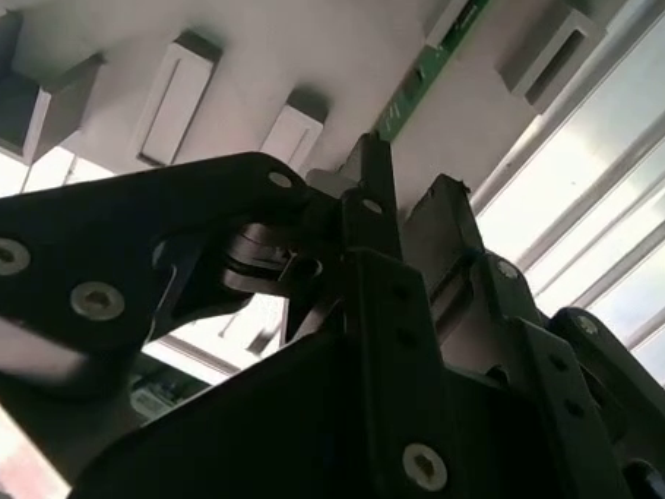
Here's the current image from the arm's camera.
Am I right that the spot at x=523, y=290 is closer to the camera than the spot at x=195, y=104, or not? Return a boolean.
True
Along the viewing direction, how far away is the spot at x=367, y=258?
3.9 inches
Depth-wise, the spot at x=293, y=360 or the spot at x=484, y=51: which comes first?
The spot at x=293, y=360
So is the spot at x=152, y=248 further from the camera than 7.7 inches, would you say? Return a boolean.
False
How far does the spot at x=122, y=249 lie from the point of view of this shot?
3.3 inches
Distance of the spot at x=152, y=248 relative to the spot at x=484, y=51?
6.7 inches
